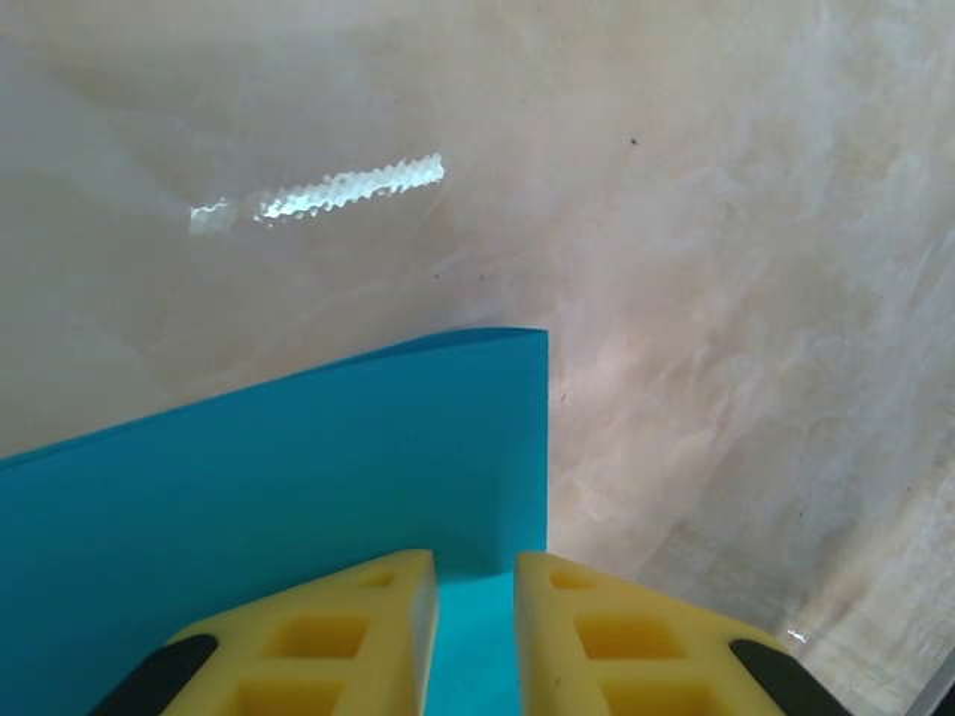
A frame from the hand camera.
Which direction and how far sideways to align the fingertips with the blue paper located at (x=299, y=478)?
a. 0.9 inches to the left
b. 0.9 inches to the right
a
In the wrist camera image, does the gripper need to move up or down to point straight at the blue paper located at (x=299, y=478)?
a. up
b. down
a
